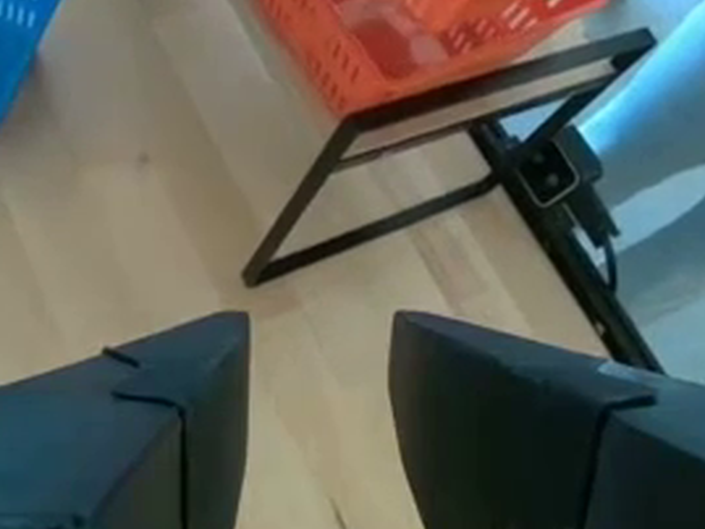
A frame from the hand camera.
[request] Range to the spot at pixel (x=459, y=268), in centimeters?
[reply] Close to 59.6 cm.
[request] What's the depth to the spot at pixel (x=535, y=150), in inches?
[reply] About 23.4 in.
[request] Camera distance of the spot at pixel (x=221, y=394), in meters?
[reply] The camera is 0.081 m from the spot at pixel (x=221, y=394).
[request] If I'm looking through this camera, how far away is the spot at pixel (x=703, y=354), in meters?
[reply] Depth: 1.535 m.
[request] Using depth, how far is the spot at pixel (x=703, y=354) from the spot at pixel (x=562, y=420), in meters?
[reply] roughly 1.579 m
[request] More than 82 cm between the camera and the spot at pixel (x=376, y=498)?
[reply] nope
